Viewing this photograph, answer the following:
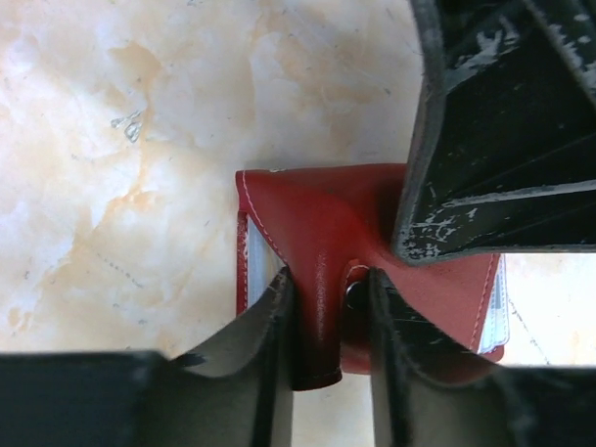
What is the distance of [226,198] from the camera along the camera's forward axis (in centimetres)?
16.8

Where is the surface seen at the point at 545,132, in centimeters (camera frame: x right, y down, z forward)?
(5.3, -2.0, 8.6)

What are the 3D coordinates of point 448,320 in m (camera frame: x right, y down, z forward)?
(0.055, 0.036, 0.151)

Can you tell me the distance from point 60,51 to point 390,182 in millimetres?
138

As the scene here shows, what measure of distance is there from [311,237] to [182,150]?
0.228 ft

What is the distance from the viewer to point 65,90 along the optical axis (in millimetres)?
171

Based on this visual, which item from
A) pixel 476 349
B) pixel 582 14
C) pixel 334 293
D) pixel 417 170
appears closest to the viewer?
pixel 582 14

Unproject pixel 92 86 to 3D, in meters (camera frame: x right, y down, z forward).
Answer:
(-0.079, -0.053, 0.171)

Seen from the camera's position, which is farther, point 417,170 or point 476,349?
point 476,349

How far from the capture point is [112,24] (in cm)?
17.1

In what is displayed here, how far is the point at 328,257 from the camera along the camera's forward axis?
12.9cm

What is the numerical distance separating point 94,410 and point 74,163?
0.159 meters

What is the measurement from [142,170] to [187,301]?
54mm

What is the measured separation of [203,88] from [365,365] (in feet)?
0.396

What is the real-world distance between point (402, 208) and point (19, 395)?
0.101 m

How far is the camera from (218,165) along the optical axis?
0.168 m

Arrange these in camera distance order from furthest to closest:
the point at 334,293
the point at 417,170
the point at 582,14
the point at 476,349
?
the point at 476,349 → the point at 334,293 → the point at 417,170 → the point at 582,14

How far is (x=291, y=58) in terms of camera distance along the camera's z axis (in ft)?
0.553

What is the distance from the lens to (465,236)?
122 millimetres

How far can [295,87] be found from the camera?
0.552 ft

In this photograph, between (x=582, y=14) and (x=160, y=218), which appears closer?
(x=582, y=14)

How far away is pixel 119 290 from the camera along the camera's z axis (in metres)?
0.168
